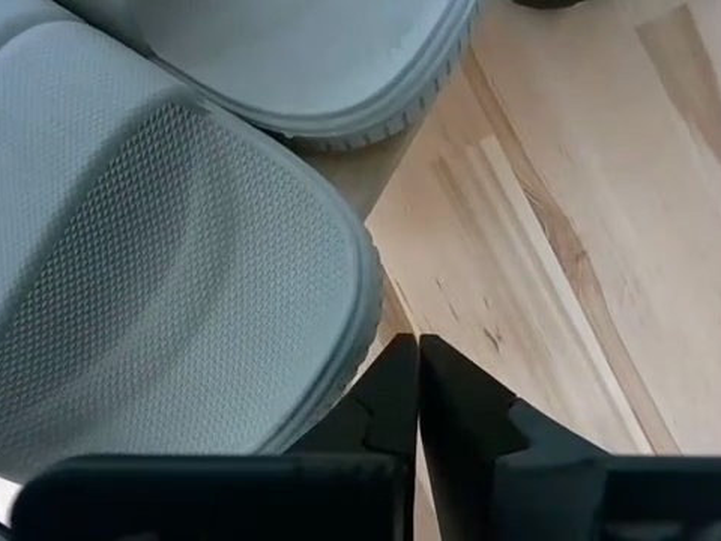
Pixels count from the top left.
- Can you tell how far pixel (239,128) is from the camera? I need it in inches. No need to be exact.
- ~4in.
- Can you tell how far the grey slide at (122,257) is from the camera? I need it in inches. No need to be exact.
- ~4in.
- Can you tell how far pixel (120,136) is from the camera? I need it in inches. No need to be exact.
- ~3in.
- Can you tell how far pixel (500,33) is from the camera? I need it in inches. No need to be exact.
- ~11in.
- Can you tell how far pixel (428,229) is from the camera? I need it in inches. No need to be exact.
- ~11in.
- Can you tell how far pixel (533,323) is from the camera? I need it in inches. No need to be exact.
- ~10in.
